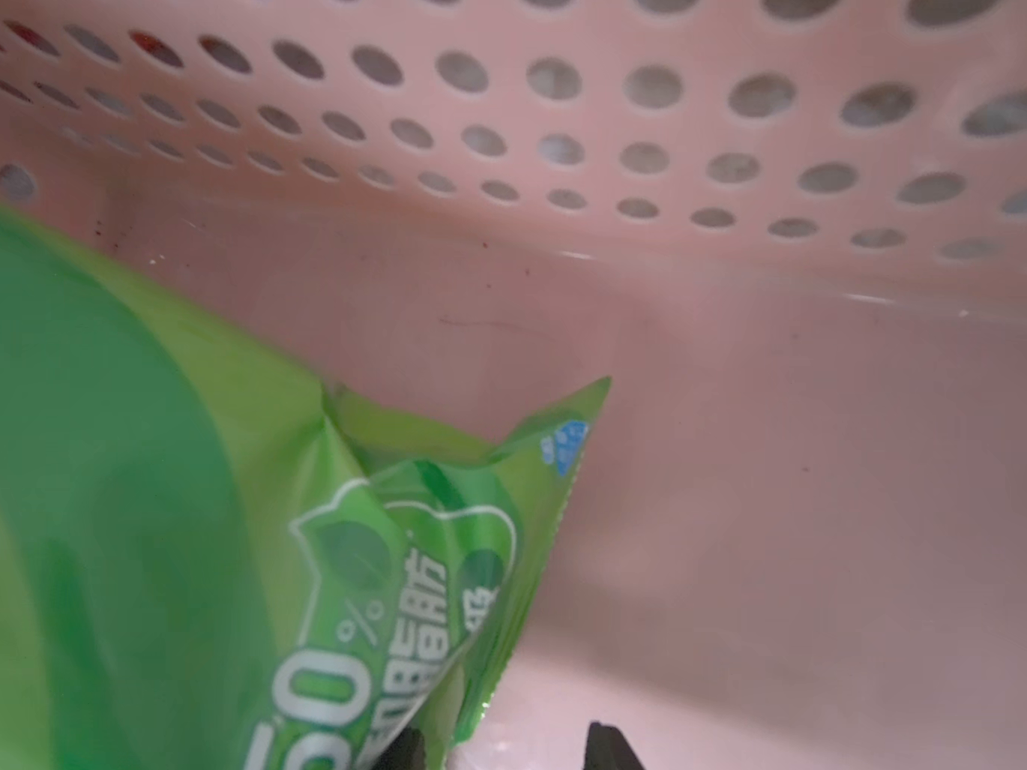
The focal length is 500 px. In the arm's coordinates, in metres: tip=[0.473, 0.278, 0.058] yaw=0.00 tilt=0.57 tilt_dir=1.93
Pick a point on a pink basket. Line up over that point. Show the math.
Pink basket: at (663, 141)
Going straight down, the gripper lands at: (539, 676)
Gap right in the picture ≈ 0.028 m
Gap up in the picture ≈ 0.099 m
Picture right, in the arm's axes = (cos(yaw), sin(yaw)) = (cos(0.00), sin(0.00)) = (1.000, 0.000)
Picture up, in the arm's axes = (-sin(yaw), cos(yaw)) = (0.000, 1.000)
Move = gap right × picture right + gap up × picture up = 0.028 × (1.000, 0.000) + 0.099 × (0.000, 1.000) = (0.028, 0.099) m
New position = tip + move = (0.473, 0.278) + (0.028, 0.099) = (0.501, 0.377) m
Distance to move = √(0.028² + 0.099²) = 0.103 m
Lined up already (within 0.02 m)? 0.103 ≥ 0.02, so no
